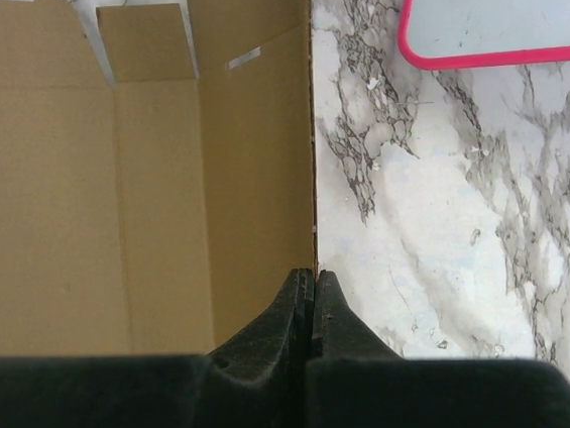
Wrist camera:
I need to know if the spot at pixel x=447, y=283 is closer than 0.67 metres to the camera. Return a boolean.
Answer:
True
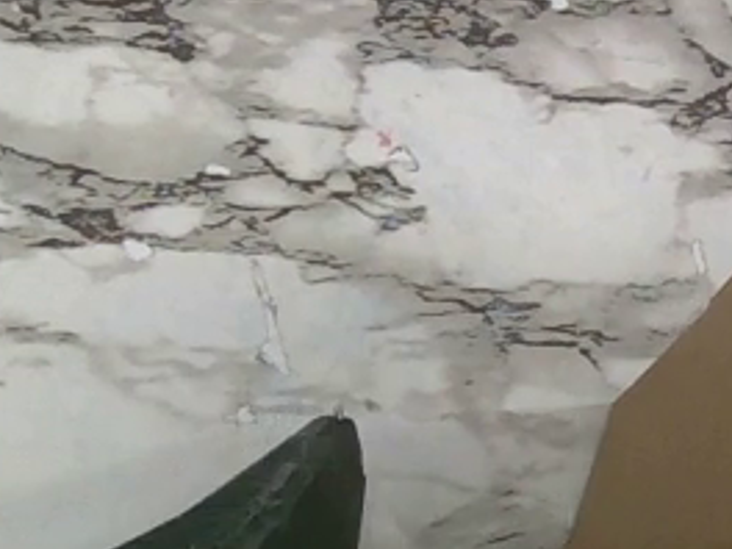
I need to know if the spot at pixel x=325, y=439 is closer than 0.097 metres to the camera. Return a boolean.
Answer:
False
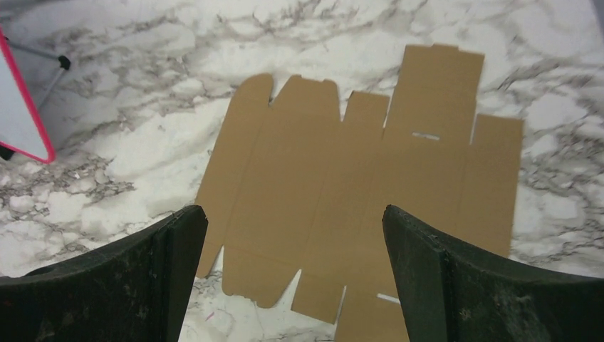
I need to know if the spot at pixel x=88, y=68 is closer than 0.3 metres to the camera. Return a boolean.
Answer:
False
